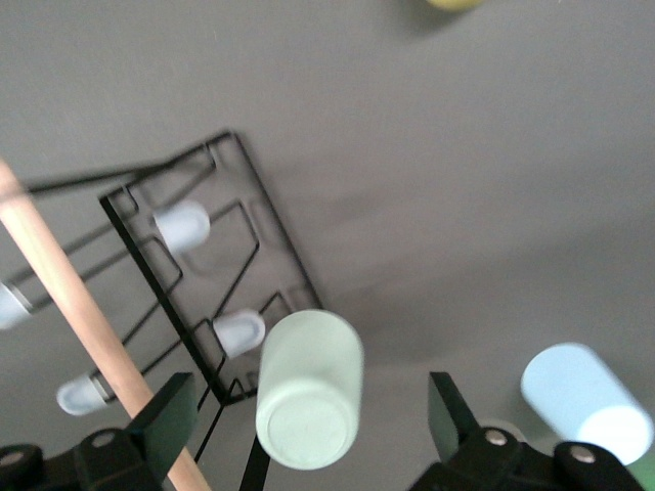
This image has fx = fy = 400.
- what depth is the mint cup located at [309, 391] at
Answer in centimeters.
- approx. 22.2 centimeters
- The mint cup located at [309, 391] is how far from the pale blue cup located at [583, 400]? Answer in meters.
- approx. 0.244 meters
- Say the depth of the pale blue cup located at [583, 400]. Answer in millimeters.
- approx. 320 millimeters
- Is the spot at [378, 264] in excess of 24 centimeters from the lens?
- yes
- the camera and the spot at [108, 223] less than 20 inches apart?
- yes
